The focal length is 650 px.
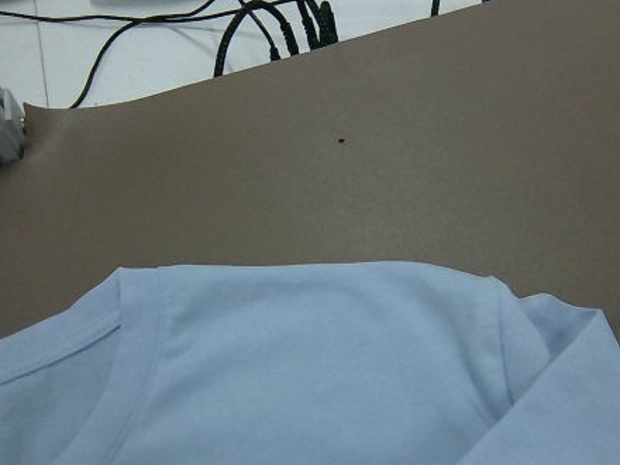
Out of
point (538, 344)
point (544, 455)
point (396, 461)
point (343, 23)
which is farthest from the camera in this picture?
point (343, 23)

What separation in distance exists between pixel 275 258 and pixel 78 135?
0.464 ft

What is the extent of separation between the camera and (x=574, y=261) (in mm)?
279

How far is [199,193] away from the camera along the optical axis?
0.329 meters

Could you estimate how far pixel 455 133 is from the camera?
1.102 ft

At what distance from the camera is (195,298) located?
0.290 m

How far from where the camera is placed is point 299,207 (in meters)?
0.316

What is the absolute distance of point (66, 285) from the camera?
302mm

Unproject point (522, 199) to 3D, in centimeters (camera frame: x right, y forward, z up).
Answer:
(10.1, 30.4, 1.6)

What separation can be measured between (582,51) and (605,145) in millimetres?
76

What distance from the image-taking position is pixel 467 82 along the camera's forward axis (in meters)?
0.360

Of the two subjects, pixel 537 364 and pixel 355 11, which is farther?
pixel 355 11

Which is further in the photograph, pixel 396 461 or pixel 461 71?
pixel 461 71

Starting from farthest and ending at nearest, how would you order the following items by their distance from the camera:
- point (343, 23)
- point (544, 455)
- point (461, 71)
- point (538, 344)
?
point (343, 23)
point (461, 71)
point (538, 344)
point (544, 455)

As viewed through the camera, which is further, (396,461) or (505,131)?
(505,131)

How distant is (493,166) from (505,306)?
0.083 m

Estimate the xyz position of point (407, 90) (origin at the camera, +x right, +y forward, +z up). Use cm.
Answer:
(5.4, 36.1, 7.8)

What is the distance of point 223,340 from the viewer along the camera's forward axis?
0.274 metres

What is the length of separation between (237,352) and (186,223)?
0.078 metres

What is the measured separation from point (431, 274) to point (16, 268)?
0.628 ft

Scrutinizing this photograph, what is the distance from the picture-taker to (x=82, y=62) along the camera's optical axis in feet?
1.925

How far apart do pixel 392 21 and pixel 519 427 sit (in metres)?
0.434

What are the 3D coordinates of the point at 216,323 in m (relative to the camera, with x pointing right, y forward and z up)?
(-0.040, 0.280, -0.039)
